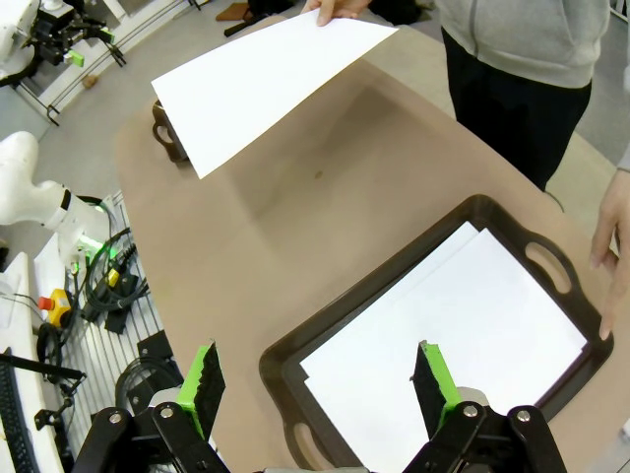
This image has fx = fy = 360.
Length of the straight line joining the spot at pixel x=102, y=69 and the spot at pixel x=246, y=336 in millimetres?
4436
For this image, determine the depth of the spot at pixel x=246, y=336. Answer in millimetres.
496
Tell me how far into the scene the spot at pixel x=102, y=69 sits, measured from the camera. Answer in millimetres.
3362
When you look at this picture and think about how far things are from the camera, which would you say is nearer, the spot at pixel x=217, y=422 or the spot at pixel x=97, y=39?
spot at pixel x=217, y=422
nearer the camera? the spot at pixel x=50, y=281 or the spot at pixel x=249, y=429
spot at pixel x=249, y=429
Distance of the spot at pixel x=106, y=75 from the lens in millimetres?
3273
